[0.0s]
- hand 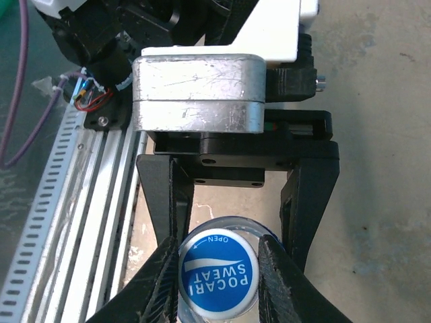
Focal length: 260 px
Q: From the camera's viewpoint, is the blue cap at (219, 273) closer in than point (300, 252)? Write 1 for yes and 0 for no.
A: 1
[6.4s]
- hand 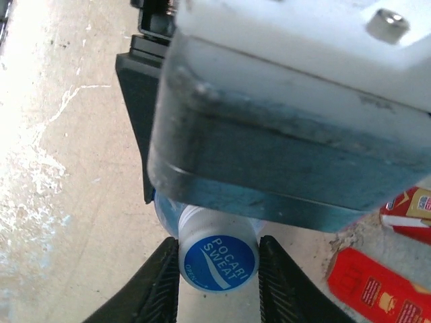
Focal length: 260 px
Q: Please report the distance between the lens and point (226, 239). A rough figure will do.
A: Approx. 9 cm.
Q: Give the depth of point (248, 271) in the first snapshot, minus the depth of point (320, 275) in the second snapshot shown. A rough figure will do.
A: -24 cm.
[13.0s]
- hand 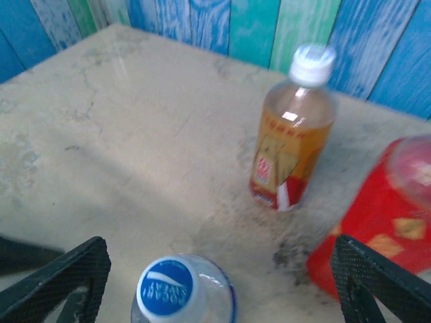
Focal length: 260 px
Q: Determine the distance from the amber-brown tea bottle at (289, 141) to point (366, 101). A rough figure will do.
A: Approx. 32 cm.
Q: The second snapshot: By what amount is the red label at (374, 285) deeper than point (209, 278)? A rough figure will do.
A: Approx. 18 cm.
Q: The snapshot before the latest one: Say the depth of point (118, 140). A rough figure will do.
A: Approx. 23 cm.
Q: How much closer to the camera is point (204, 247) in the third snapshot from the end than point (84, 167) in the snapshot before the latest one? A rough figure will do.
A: 13 cm.
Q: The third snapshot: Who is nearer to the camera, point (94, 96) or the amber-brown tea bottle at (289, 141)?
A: The amber-brown tea bottle at (289, 141).
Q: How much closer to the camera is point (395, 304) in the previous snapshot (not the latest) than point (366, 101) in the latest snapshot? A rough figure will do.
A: 21 cm.
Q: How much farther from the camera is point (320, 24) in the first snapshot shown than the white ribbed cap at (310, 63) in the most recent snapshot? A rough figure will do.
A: 23 cm.
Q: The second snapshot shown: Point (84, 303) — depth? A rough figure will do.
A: Approx. 24 cm.
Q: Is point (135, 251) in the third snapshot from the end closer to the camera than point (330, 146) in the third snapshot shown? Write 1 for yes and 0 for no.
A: 1
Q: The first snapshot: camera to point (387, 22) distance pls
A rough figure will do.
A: Approx. 40 cm.
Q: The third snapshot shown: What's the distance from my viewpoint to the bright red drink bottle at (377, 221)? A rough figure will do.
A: Approx. 16 cm.
